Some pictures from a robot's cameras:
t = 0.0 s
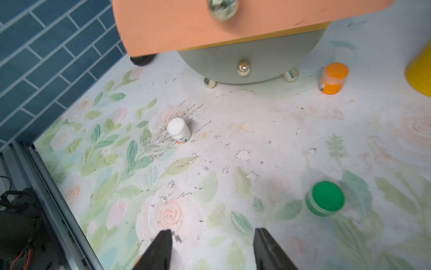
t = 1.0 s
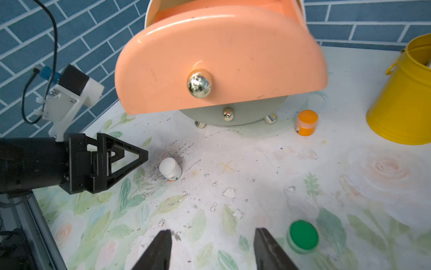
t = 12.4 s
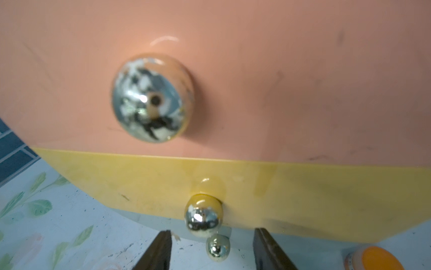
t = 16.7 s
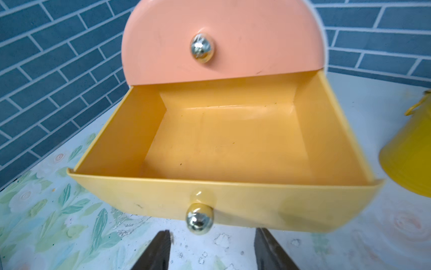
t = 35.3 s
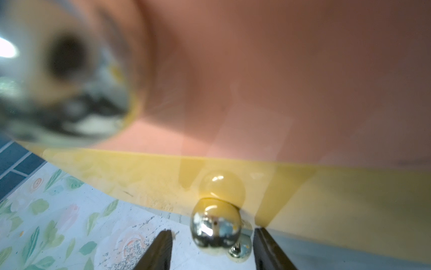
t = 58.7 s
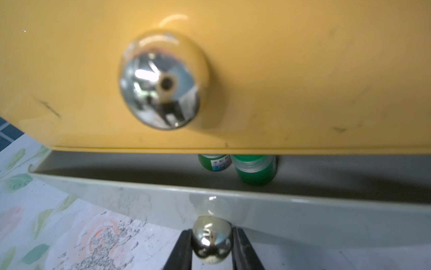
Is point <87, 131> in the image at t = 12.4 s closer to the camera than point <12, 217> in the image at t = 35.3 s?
yes

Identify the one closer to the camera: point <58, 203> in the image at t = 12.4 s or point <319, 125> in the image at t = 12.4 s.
point <319, 125> in the image at t = 12.4 s

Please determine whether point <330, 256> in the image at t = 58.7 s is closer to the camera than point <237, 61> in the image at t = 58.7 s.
no

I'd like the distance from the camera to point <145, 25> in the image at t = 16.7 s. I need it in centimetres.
15.8 cm

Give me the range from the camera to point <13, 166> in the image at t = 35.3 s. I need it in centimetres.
38.0 cm

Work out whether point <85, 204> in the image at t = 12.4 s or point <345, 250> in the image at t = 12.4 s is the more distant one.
point <85, 204> in the image at t = 12.4 s

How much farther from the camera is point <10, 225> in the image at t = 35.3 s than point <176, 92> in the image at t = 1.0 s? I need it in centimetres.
12.2 cm

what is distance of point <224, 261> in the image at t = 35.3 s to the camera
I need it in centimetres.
18.3 cm

